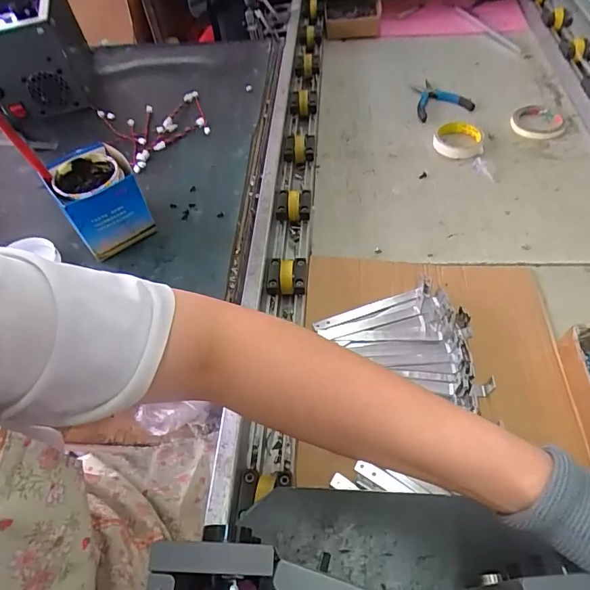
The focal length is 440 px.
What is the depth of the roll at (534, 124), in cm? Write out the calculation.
Opposite edges: (510, 118), (565, 126)
Real size: about 10.7 cm
Size in pixels = sqrt((565 - 510)^2 + (126 - 118)^2) = 56 px
Depth = focal length * real size / size in pixels = 440 * 10.7 / 56 = 84.1 cm
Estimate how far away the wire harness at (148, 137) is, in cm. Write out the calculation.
Opposite edges: (117, 137), (198, 92)
Real size: about 15.8 cm
Size in pixels = sqrt((198 - 117)^2 + (137 - 92)^2) = 93 px
Depth = focal length * real size / size in pixels = 440 * 15.8 / 93 = 74.8 cm
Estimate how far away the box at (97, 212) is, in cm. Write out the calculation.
Opposite edges: (72, 152), (125, 249)
Real size: about 14.4 cm
Size in pixels = sqrt((125 - 72)^2 + (249 - 152)^2) = 111 px
Depth = focal length * real size / size in pixels = 440 * 14.4 / 111 = 57.1 cm
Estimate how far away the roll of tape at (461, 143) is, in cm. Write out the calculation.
Opposite edges: (432, 141), (483, 141)
Real size: about 9.4 cm
Size in pixels = 483 - 432 = 51 px
Depth = focal length * real size / size in pixels = 440 * 9.4 / 51 = 81.1 cm
